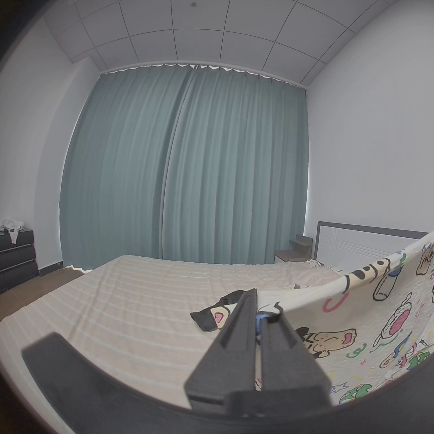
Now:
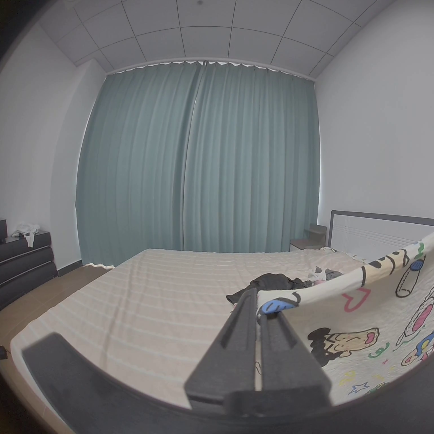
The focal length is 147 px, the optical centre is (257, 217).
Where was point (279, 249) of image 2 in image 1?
[263, 260]
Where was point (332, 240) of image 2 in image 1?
[318, 253]
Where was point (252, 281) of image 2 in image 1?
[222, 298]
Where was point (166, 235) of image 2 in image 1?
[145, 241]
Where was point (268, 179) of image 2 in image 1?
[252, 187]
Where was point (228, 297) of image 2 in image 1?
[192, 313]
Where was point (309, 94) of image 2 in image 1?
[300, 102]
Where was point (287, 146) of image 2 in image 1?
[274, 153]
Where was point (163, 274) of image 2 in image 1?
[133, 283]
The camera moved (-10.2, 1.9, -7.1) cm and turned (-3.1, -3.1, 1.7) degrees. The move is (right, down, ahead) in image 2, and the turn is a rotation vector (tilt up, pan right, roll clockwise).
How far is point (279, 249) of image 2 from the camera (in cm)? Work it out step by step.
In image 1: (263, 260)
Lens distortion: small
With the camera's turn undone = (263, 260) rotated by (3.1, 3.1, -1.7) degrees = (272, 251)
Shift in x = 272 − 279 = -7 px, too small to triangulate
Depth ≈ 179.5 cm
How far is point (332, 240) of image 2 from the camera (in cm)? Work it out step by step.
In image 1: (318, 253)
Lens distortion: too large to triangulate
Depth ≈ 151.7 cm
